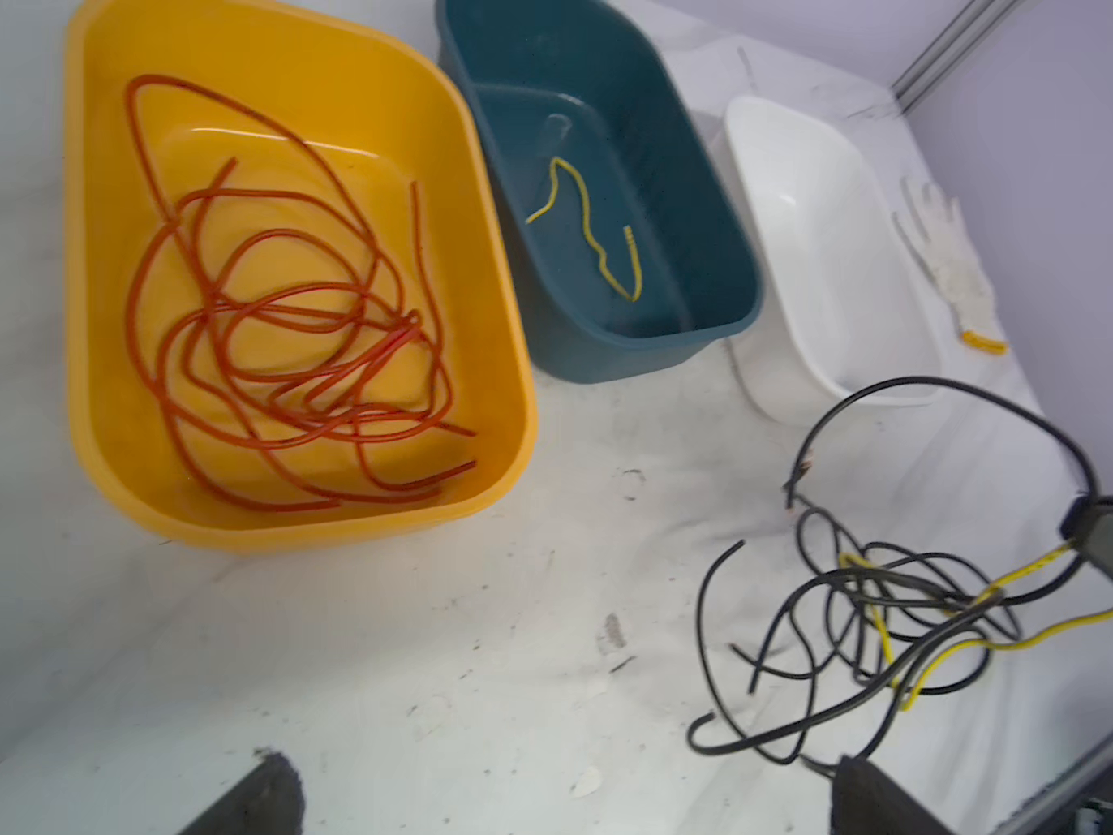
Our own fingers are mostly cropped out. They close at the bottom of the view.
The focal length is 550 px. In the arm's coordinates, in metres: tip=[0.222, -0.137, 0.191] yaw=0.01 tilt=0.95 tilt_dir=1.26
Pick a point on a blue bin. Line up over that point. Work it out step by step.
Blue bin: at (557, 72)
Going straight down, the gripper lands at: (404, 764)
Gap right in the picture ≈ 0.052 m
Gap up in the picture ≈ 0.423 m
Picture right, in the arm's axes = (cos(yaw), sin(yaw)) = (cos(0.01), sin(0.01)) = (1.000, 0.010)
Picture up, in the arm's axes = (-sin(yaw), cos(yaw)) = (-0.010, 1.000)
Move = gap right × picture right + gap up × picture up = 0.052 × (1.000, 0.010) + 0.423 × (-0.010, 1.000) = (0.048, 0.424) m
Goal = tip + move = (0.222, -0.137) + (0.048, 0.424) = (0.270, 0.287) m
Distance to move = √(0.048² + 0.424²) = 0.427 m
Already lined up (within 0.02 m)? 0.427 ≥ 0.02, so no
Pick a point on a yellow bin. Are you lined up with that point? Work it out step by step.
Yellow bin: at (320, 72)
Going straight down, the gripper lands at: (404, 764)
Gap right in the picture ≈ -0.087 m
Gap up in the picture ≈ 0.306 m
Picture right, in the arm's axes = (cos(yaw), sin(yaw)) = (cos(0.01), sin(0.01)) = (1.000, 0.010)
Picture up, in the arm's axes = (-sin(yaw), cos(yaw)) = (-0.010, 1.000)
Move = gap right × picture right + gap up × picture up = -0.087 × (1.000, 0.010) + 0.306 × (-0.010, 1.000) = (-0.090, 0.305) m
Goal = tip + move = (0.222, -0.137) + (-0.090, 0.305) = (0.132, 0.168) m
Distance to move = √((-0.090)² + 0.305²) = 0.318 m
Lined up (within 0.02 m)? 0.318 ≥ 0.02, so no
